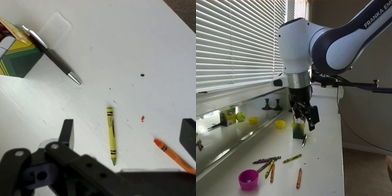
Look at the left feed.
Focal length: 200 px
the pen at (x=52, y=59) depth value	12.4 inches
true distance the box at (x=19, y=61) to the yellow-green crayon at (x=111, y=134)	6.8 inches
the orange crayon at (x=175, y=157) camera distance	11.7 inches
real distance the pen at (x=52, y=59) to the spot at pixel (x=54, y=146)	8.9 inches
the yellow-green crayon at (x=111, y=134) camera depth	12.1 inches
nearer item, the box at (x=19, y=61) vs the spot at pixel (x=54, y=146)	the spot at pixel (x=54, y=146)
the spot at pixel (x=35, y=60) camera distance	12.6 inches
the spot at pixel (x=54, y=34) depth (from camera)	12.7 inches
